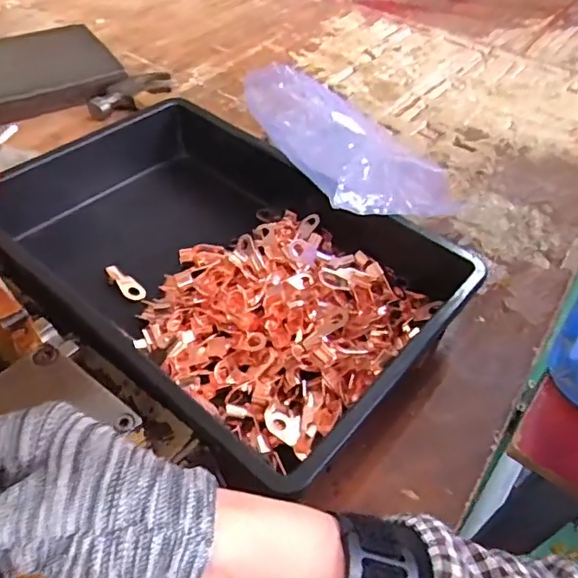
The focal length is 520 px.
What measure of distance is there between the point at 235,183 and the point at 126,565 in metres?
0.423

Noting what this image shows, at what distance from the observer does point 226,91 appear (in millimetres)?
700

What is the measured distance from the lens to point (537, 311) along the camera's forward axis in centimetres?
44.8

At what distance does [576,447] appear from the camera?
36.6cm

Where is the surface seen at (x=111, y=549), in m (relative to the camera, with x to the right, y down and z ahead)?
(-0.063, 0.093, 0.185)

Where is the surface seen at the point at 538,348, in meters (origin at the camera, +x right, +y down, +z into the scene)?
(0.203, 0.049, 0.424)

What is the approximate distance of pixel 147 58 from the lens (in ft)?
2.468

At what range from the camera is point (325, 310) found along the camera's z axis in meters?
0.405

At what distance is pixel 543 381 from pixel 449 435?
3.71 inches

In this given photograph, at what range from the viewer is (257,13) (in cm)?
89.6

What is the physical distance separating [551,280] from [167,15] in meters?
0.716

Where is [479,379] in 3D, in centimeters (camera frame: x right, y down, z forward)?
(15.1, 7.1, 41.2)

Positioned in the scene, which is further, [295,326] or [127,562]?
[295,326]

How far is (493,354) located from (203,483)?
0.975ft

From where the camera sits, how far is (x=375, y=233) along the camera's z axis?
0.495 metres

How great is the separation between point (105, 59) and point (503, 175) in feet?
1.681

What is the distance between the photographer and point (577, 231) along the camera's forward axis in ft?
1.690

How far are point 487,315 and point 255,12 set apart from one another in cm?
70.3

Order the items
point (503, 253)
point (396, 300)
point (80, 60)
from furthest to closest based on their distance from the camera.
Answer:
1. point (80, 60)
2. point (503, 253)
3. point (396, 300)

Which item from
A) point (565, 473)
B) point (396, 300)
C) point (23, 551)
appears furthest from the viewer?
point (396, 300)

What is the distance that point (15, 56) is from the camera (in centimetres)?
66.5

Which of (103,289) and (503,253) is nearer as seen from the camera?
(103,289)

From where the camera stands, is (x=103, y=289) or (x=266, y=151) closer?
(x=103, y=289)
